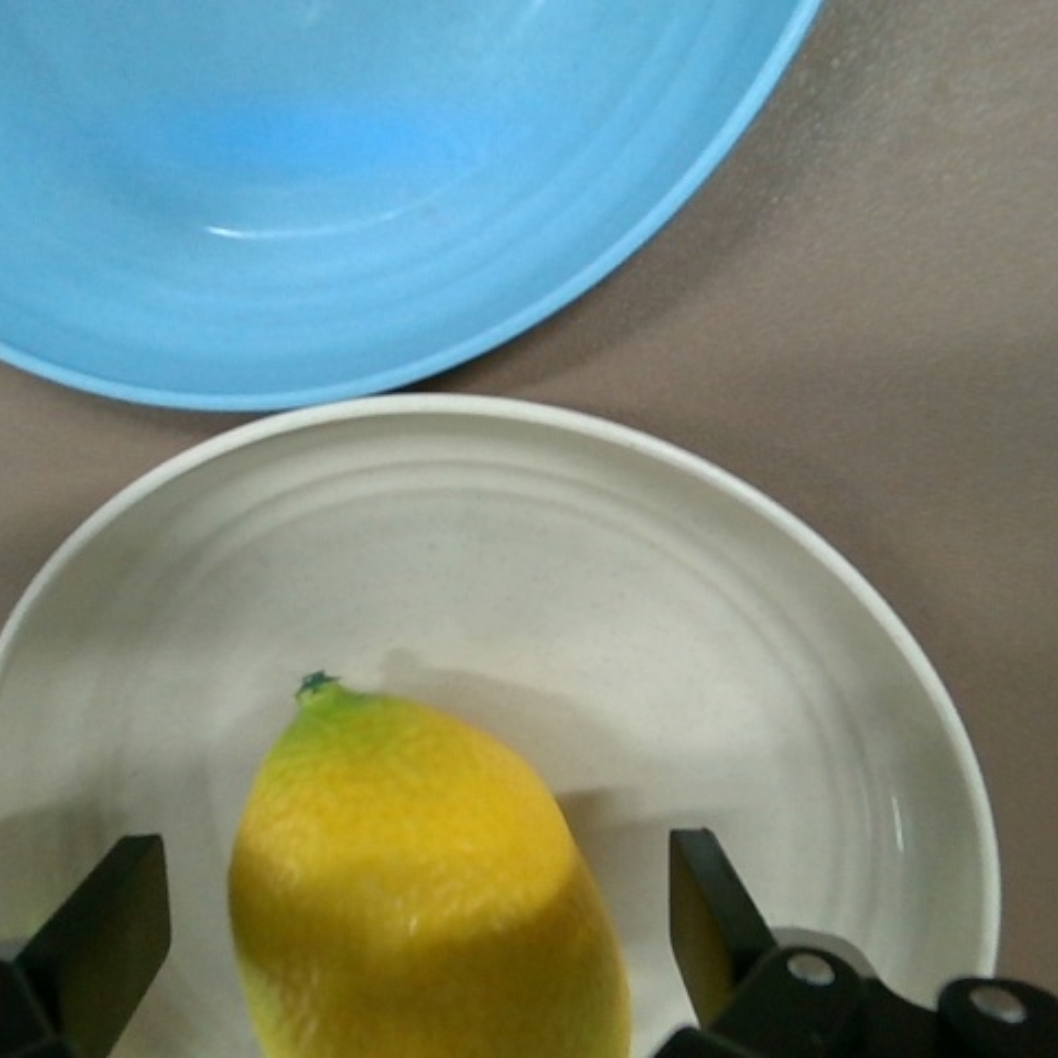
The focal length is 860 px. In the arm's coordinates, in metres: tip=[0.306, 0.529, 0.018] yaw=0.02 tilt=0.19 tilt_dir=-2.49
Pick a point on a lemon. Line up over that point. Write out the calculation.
Lemon: pixel (419, 913)
Going straight down, the gripper lands at: (421, 842)
Error right in the image ≈ 0.008 m
Error up in the image ≈ 0.012 m, ignoring height (the point only appears below the landing spot because of the viewpoint)
Image right, in the arm's axes = (cos(yaw), sin(yaw)) = (cos(0.02), sin(0.02)) = (1.000, 0.020)
Image up, in the arm's axes = (-sin(yaw), cos(yaw)) = (-0.020, 1.000)
Move = error right * image right + error up * image up = 0.008 * (1.000, 0.020) + 0.012 * (-0.020, 1.000) = (0.008, 0.012) m
New position = tip + move = (0.306, 0.529) + (0.008, 0.012) = (0.314, 0.541) m
Distance to move = sqrt(0.008^2 + 0.012^2) = 0.014 m
Lined up before moving (within 0.02 m)? 0.014 < 0.02, so yes
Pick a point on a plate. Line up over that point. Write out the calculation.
Plate: pixel (538, 571)
Going straight down, the gripper lands at: (421, 842)
Error right in the image ≈ 0.023 m
Error up in the image ≈ 0.054 m
Image right, in the arm's axes = (cos(yaw), sin(yaw)) = (cos(0.02), sin(0.02)) = (1.000, 0.020)
Image up, in the arm's axes = (-sin(yaw), cos(yaw)) = (-0.020, 1.000)
Move = error right * image right + error up * image up = 0.023 * (1.000, 0.020) + 0.054 * (-0.020, 1.000) = (0.022, 0.054) m
New position = tip + move = (0.306, 0.529) + (0.022, 0.054) = (0.328, 0.583) m
Distance to move = sqrt(0.022^2 + 0.054^2) = 0.058 m
Lined up before moving (within 0.02 m)? 0.058 >= 0.02, so no
